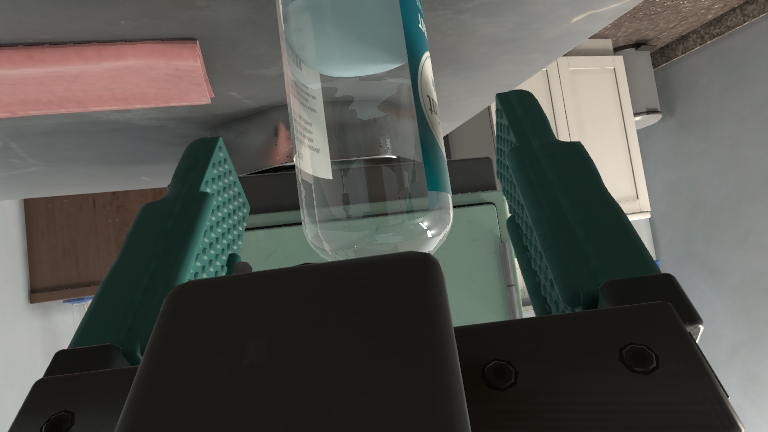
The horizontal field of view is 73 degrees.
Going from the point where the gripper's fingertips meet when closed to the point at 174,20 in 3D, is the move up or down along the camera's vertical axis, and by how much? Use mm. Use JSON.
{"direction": "up", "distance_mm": 71}

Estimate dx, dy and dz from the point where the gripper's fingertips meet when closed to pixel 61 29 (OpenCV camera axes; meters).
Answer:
(-0.139, -0.065, 0.076)

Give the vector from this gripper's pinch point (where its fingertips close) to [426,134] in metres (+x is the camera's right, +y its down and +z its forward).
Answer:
(0.018, -0.004, -0.011)

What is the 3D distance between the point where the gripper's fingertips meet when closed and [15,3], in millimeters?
165

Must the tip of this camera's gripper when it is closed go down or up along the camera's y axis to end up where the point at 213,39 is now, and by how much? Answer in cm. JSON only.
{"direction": "up", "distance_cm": 7.0}

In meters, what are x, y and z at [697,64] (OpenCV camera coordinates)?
(1.466, -0.709, 2.429)

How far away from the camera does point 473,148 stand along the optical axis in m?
2.284

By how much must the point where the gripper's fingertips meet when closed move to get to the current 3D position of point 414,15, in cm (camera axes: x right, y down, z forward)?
(1.5, -4.0, -0.4)

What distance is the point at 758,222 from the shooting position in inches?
87.88

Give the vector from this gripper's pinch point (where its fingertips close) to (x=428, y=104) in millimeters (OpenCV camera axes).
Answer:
(19, -14, -7)

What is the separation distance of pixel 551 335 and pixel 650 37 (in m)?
2.812

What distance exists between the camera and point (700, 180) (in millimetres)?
2478

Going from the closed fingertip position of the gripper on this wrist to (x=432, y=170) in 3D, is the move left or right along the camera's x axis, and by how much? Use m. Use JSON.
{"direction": "right", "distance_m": 0.020}

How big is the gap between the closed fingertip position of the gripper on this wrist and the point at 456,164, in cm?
25.8

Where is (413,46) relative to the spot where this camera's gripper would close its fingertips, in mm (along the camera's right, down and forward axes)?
(14, -30, -9)

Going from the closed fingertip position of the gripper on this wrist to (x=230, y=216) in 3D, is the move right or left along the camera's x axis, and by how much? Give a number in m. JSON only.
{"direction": "left", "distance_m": 0.038}

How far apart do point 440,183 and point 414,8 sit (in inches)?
2.08

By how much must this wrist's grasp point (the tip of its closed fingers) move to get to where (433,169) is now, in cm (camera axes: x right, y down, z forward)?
(2.0, 0.6, -1.1)

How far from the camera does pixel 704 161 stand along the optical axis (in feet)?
8.030
